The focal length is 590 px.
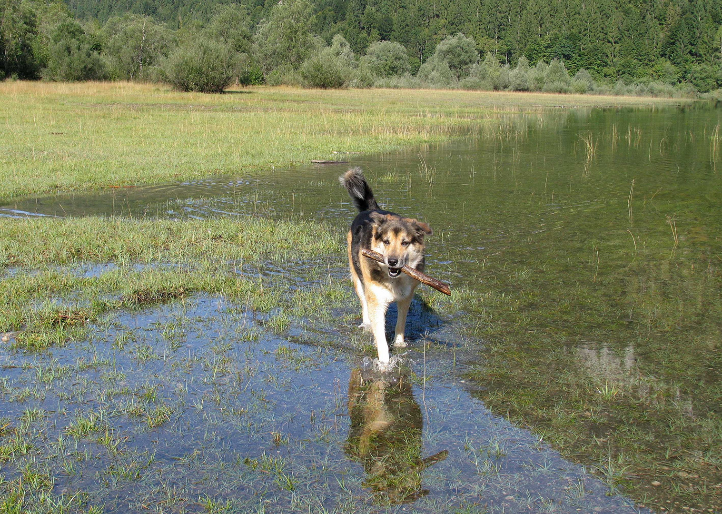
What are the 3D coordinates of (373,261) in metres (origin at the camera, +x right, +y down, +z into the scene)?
(0.12, 0.04, 5.47)

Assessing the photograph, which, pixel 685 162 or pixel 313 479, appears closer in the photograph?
pixel 313 479

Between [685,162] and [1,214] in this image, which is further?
[685,162]

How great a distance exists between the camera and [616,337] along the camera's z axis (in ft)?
19.7

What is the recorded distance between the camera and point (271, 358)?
554 cm

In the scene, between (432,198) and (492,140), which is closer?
(432,198)

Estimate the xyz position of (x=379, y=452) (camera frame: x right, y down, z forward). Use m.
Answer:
(0.13, 1.38, 4.12)

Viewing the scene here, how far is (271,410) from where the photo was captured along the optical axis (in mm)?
4625

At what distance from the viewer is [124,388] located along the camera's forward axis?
487 cm

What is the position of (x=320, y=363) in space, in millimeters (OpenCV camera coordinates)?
(-378, 998, 5469)

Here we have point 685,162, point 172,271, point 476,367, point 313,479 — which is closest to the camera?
point 313,479

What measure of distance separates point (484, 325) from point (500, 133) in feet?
69.7

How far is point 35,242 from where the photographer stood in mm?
8695

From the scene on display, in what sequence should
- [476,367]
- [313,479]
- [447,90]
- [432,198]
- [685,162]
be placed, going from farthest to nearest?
1. [447,90]
2. [685,162]
3. [432,198]
4. [476,367]
5. [313,479]

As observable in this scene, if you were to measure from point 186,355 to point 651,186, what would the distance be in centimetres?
1276

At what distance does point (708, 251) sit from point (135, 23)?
222 ft

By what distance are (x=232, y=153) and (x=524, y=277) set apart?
12.3 m

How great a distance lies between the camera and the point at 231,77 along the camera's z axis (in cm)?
4216

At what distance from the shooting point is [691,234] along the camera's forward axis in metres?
10.1

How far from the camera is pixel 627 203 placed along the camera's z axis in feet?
41.4

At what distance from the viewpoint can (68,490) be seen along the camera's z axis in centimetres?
360

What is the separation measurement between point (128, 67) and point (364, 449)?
56953 millimetres

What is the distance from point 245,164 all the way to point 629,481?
570 inches
